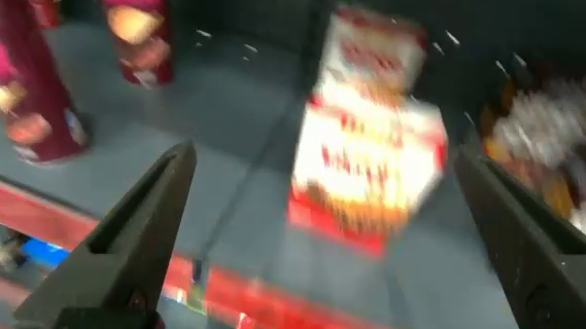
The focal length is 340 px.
Need depth of the spot at (124, 73) from the camera.
Roughly 43.2 centimeters
Need depth of the spot at (85, 221) from the camera.
Roughly 31.1 centimeters
Need depth of the spot at (478, 284) from the camera.
Roughly 31.8 centimeters
Need depth of the spot at (228, 178) from the camera.
Roughly 36.3 centimeters
Need depth of the spot at (379, 31) from the camera.
Roughly 36.1 centimeters
Need depth of the spot at (242, 256) from the camera.
Roughly 30.7 centimeters
